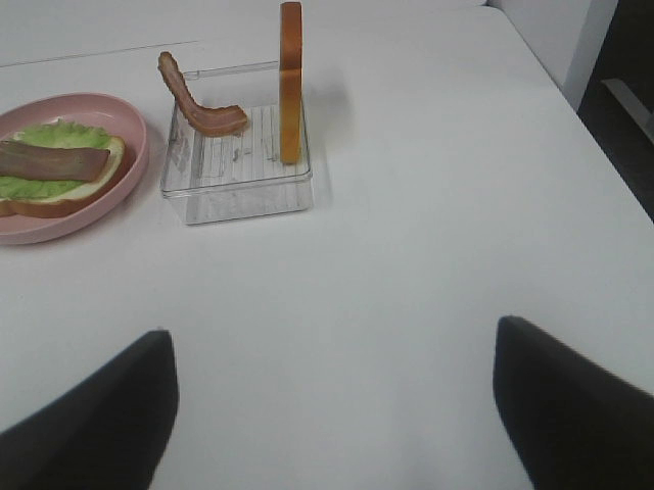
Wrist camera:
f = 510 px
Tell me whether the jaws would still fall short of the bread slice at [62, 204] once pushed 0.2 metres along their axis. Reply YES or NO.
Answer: YES
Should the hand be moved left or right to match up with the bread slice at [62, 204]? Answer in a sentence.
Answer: For the bread slice at [62, 204], it's left.
